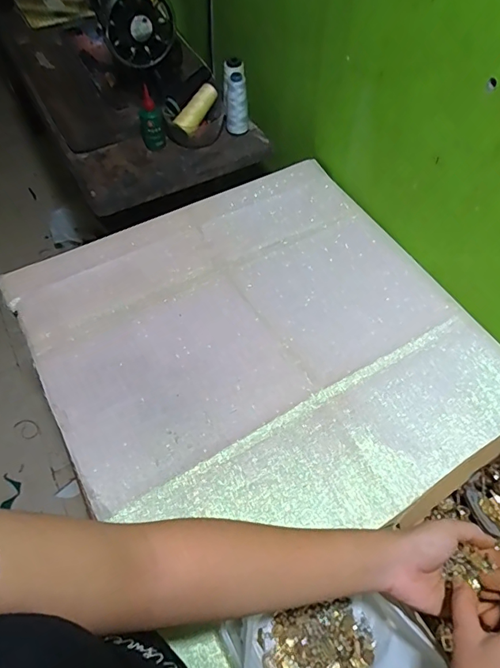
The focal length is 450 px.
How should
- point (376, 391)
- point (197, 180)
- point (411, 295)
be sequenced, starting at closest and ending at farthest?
point (376, 391) < point (411, 295) < point (197, 180)

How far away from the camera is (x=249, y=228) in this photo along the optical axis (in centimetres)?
79.6

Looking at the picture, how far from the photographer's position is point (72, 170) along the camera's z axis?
912mm

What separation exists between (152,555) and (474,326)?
574 millimetres

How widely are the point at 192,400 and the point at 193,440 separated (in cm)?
5.9

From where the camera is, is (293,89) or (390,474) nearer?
(390,474)

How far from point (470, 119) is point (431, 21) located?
133mm

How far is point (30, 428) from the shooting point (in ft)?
4.580

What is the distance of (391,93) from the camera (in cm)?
67.4

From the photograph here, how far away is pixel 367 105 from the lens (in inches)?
28.63

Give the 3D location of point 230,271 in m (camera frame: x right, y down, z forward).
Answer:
(-0.032, -0.105, 0.754)

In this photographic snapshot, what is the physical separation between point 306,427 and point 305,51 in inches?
28.34

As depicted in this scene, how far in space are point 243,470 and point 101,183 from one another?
635mm

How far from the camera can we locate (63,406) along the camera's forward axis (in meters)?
0.606

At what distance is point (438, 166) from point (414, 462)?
41.5 centimetres

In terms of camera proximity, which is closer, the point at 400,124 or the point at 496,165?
the point at 496,165

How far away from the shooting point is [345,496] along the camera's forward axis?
1.805 feet

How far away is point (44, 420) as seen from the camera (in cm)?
141.8

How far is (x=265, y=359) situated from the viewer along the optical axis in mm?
659

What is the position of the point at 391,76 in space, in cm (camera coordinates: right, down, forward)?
(20.8, -37.9, 66.3)

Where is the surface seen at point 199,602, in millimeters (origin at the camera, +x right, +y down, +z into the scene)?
(-36, 194, 325)

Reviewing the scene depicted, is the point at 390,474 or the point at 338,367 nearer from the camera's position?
the point at 390,474

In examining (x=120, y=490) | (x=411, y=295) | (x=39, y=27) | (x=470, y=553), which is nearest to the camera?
(x=470, y=553)
